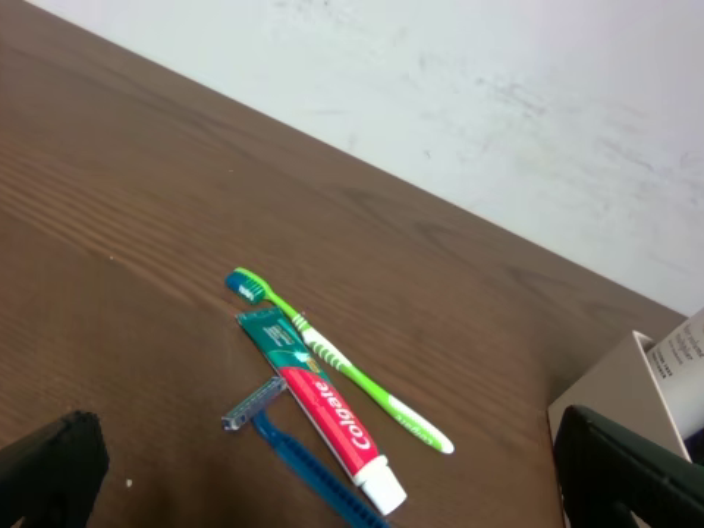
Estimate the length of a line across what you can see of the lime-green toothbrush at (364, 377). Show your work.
Real size ~ 18.7 cm
Edge pixels: (232, 272), (453, 449)
Apparent size = sqrt((453 - 232)**2 + (449 - 272)**2) = 283 px
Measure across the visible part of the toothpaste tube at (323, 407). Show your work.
Real size ~ 2.1 cm
Edge pixels: (310, 417), (340, 396)
Apparent size = sqrt((340 - 310)**2 + (417 - 396)**2) = 37 px
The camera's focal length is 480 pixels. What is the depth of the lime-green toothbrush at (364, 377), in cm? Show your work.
Depth = focal length * real size / apparent size = 480 * 18.7 / 283 = 31.7 cm
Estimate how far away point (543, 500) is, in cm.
29.6
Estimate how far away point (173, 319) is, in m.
0.298
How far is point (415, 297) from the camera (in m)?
0.415
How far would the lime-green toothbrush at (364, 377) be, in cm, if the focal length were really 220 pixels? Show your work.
Depth = focal length * real size / apparent size = 220 * 18.7 / 283 = 14.5 cm
